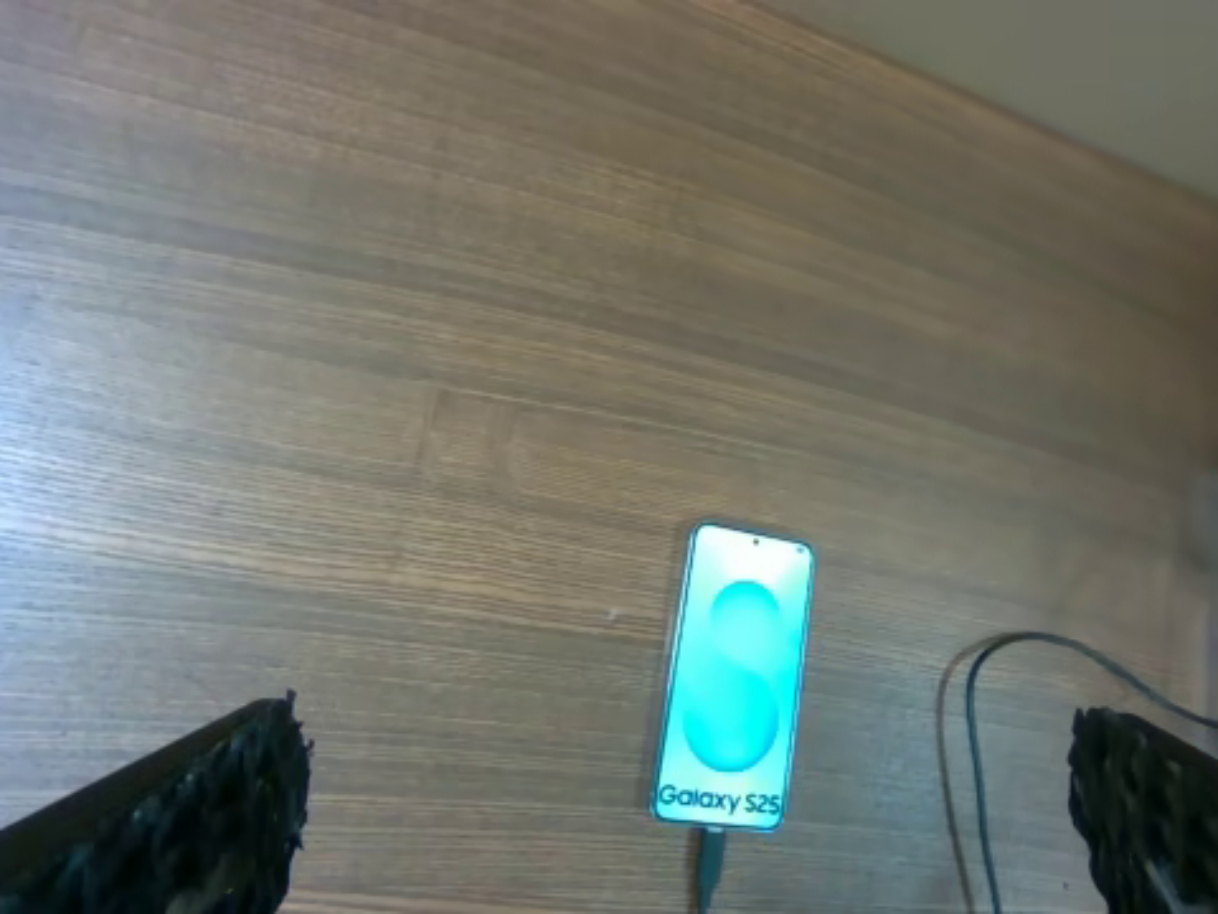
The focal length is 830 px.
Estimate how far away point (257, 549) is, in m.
0.356
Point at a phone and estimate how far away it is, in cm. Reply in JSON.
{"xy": [721, 773], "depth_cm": 40.4}
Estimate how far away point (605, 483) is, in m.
0.419
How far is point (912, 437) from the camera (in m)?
0.493
